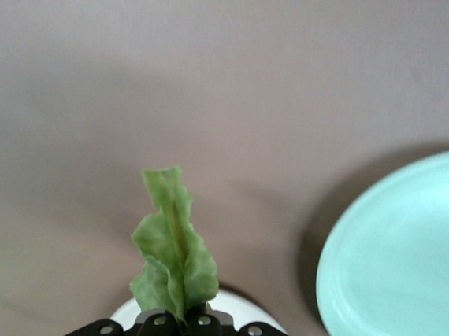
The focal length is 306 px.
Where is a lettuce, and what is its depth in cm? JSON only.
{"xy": [174, 253], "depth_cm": 13.3}
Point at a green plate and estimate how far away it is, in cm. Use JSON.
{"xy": [395, 276], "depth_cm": 23.1}
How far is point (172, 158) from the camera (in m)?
0.25
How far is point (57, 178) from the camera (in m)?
0.27
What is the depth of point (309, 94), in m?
0.22
